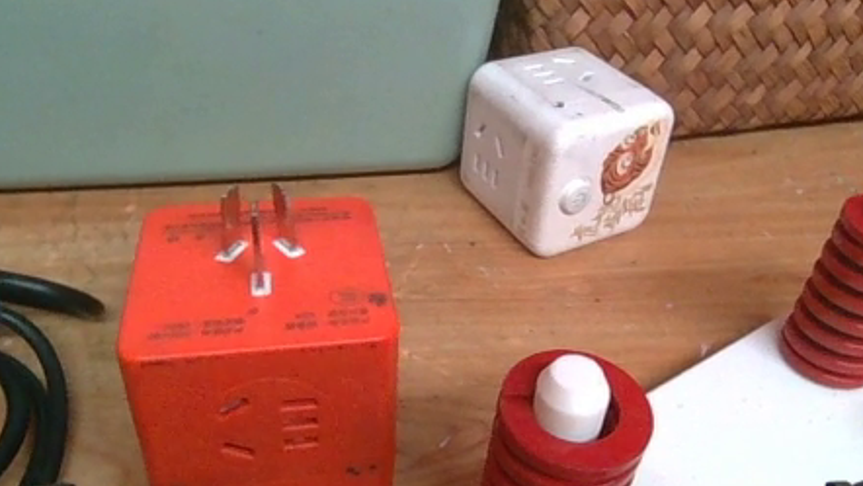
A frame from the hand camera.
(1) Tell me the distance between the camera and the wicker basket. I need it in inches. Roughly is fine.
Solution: 13
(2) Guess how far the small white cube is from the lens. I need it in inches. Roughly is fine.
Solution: 10
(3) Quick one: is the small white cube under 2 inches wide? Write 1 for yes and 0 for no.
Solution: 0
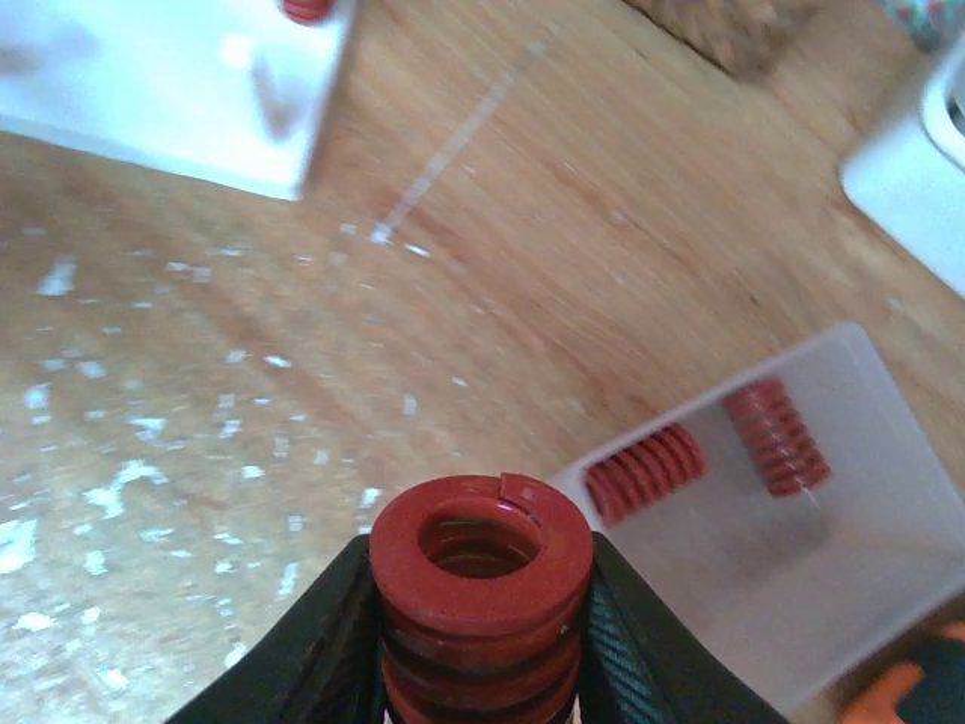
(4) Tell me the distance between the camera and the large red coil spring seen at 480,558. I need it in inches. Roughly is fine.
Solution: 3
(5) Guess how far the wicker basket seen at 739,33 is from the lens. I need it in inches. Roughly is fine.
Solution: 12
